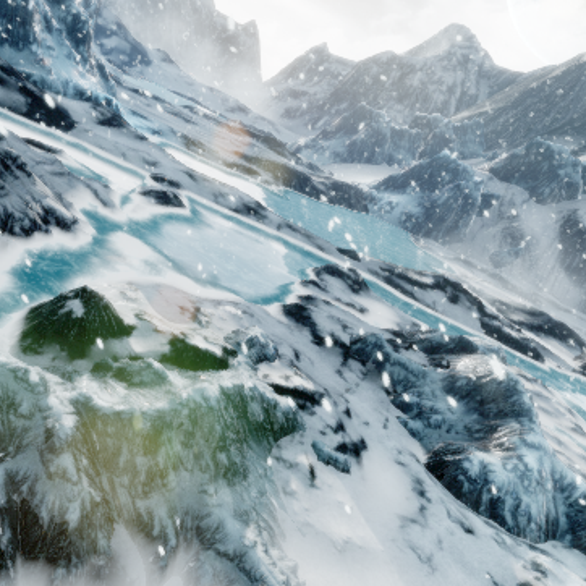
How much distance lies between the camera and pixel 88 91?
57.6 ft

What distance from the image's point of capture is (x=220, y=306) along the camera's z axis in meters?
7.65

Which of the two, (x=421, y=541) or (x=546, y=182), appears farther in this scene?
(x=546, y=182)

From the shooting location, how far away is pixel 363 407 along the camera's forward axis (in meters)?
7.39

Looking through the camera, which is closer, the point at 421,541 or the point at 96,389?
the point at 96,389

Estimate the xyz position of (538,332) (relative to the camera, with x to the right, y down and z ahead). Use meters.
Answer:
(8.75, 1.23, 21.32)

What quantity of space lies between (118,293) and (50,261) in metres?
1.39

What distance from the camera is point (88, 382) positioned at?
4270mm

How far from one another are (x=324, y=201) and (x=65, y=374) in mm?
25094

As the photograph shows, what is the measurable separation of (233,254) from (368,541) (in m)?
7.75

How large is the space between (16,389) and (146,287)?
11.9 ft

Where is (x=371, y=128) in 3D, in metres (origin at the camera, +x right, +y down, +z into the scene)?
(7.21, -15.71, 49.16)

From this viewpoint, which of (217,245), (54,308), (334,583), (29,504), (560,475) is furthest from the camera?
(217,245)

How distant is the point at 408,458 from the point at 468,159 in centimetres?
5184

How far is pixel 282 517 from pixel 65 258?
4.68m

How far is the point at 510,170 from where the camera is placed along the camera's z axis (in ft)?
140

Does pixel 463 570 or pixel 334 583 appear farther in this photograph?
pixel 463 570

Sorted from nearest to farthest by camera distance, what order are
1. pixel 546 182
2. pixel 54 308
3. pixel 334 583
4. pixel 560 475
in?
pixel 334 583
pixel 54 308
pixel 560 475
pixel 546 182

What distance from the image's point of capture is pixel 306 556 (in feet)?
15.2

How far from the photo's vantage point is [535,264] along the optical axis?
1459 inches

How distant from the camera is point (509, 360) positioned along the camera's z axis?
16.2 meters

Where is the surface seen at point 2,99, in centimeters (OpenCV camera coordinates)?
(-772, -511, 1216)

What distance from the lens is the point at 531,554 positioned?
612 cm
